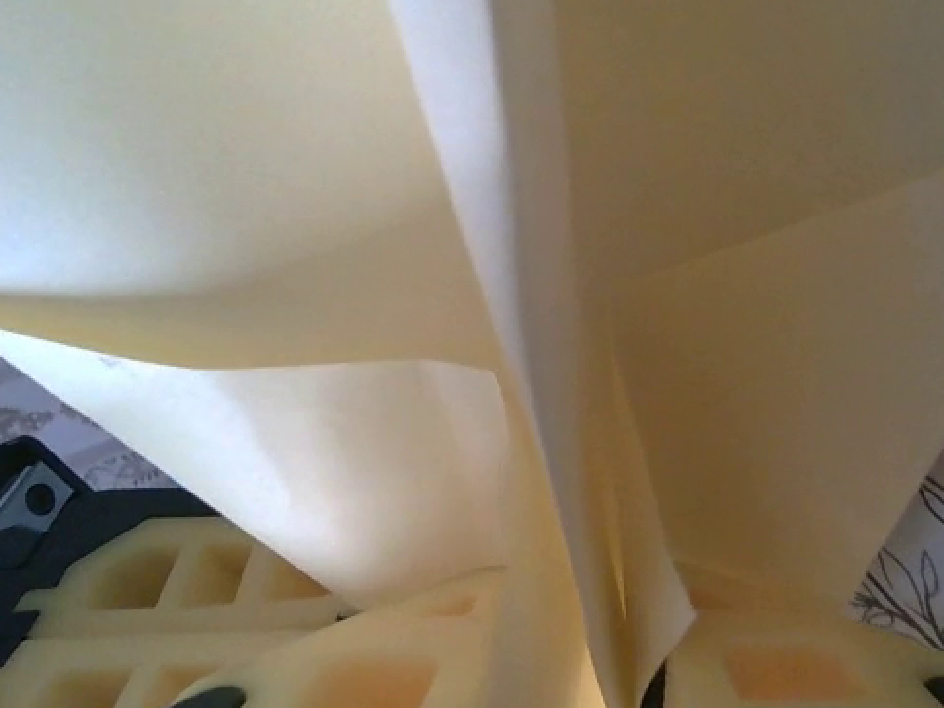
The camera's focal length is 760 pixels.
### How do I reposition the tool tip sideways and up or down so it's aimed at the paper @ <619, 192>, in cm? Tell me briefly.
Approximately 0.3 cm right and 5.3 cm up.

